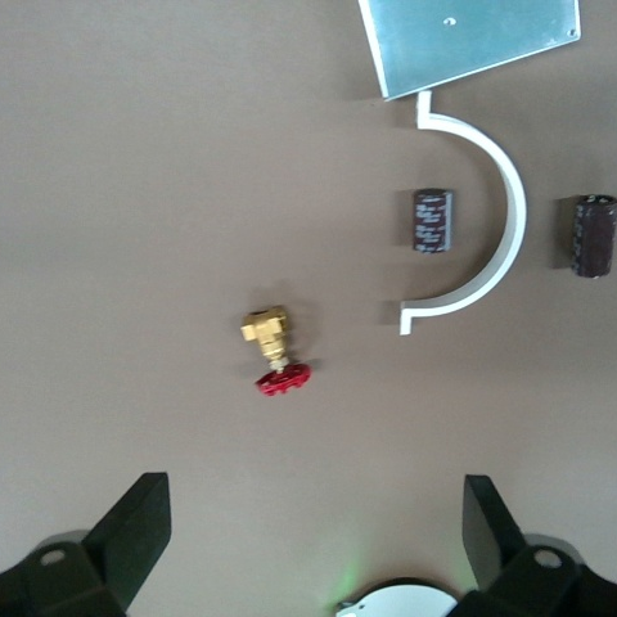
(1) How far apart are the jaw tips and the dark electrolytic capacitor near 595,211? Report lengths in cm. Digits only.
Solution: 32.5
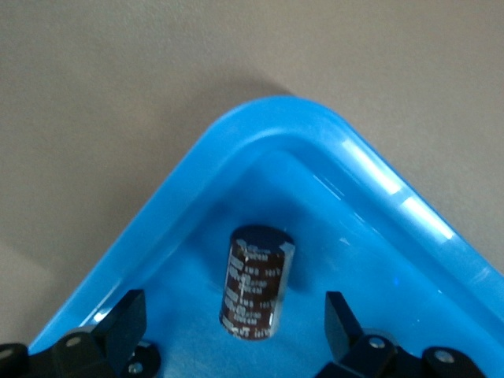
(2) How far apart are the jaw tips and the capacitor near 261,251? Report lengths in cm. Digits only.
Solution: 5.5
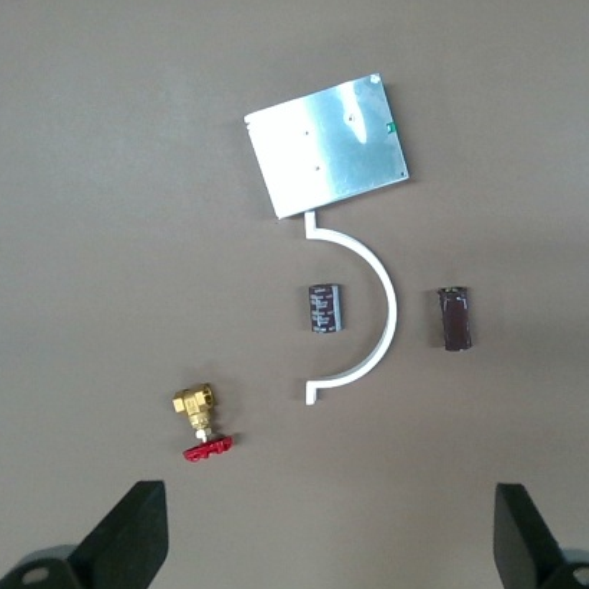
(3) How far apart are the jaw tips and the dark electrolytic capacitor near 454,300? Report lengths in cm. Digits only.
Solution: 40.3
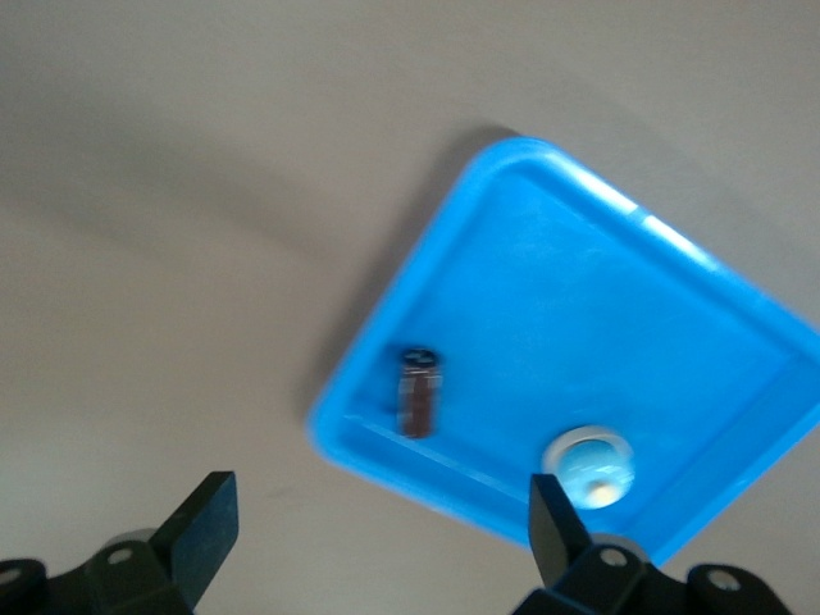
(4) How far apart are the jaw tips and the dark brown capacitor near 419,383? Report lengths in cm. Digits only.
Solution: 17.6
